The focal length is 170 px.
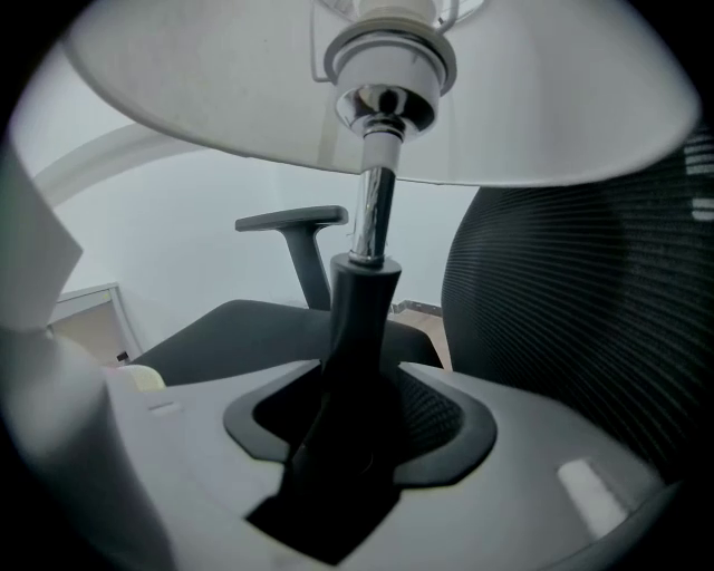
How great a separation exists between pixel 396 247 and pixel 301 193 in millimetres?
659

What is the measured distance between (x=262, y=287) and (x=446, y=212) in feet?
3.39

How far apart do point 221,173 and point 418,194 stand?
1047 mm

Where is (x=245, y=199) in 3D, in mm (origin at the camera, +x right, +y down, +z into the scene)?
(-584, -423, 709)

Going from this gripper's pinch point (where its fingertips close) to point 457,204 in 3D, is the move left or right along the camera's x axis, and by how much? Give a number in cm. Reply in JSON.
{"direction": "right", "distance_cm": 49.1}

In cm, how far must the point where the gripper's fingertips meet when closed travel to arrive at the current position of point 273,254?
87.7

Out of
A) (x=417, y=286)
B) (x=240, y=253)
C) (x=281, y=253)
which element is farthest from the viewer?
(x=417, y=286)

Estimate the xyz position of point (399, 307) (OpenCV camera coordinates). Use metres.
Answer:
(0.293, 0.189, 1.228)

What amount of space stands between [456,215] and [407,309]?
742mm

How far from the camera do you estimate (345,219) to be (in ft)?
0.83

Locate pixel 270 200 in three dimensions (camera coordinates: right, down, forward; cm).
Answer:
(-48.0, -43.7, 78.2)

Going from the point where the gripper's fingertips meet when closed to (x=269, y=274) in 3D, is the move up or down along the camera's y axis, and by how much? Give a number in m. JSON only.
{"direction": "up", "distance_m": 0.091}

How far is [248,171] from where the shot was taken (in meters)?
0.69

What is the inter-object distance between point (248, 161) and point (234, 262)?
54.6 centimetres

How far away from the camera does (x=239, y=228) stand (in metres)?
0.29

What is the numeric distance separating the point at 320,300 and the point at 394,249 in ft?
2.84

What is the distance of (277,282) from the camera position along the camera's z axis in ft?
2.81

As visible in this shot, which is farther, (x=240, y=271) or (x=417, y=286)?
(x=417, y=286)

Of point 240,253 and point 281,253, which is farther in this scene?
point 281,253

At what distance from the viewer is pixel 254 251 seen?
0.77 m

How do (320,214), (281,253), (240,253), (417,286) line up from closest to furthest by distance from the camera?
1. (320,214)
2. (240,253)
3. (281,253)
4. (417,286)

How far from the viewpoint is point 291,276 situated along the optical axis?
899 millimetres

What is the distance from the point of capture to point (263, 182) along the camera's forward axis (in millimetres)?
747

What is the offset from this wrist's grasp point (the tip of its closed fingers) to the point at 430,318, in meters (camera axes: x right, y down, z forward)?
(0.477, 0.194, 0.971)

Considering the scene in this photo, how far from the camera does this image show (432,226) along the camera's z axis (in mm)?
863

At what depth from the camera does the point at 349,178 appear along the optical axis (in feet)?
3.28

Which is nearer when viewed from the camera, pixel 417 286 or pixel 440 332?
pixel 440 332
